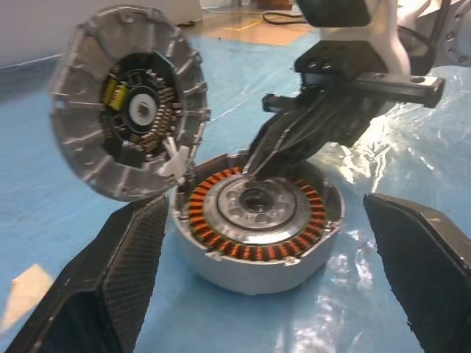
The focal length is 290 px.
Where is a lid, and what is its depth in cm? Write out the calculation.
Location: (129, 115)
Opposite edges: (92, 187), (167, 19)
Size in the image = sqrt((167 - 92)^2 + (187 - 19)^2) = 184 px
True size ≈ 8.6 cm
Distance from the camera = focal length * true size / size in the image = 290 * 8.6 / 184 = 13.6 cm
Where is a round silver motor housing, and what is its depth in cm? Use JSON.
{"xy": [241, 276], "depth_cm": 13.1}
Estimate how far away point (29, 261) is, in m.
0.168
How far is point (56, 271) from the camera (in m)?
0.162
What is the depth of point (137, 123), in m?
0.145
